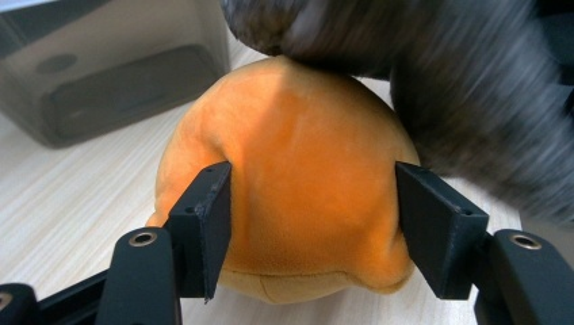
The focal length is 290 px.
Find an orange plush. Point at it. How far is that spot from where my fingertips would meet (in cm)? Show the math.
Where the fingertips would meet: pixel (313, 179), depth ≈ 11.2 cm
Orange plush: pixel (307, 134), depth ≈ 8.7 cm
Ahead = object depth - fingertip depth = 8.7 - 11.2 = -2.5 cm
Right of the fingertips ≈ -0.4 cm
Down from the fingertips ≈ -1.5 cm
Total distance = √(ahead² + right² + down²) = √((-2.5)² + (-0.4)² + (-1.5)²) = 2.9 cm
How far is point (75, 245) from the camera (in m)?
0.206
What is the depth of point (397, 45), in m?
0.091
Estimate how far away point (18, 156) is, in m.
0.267
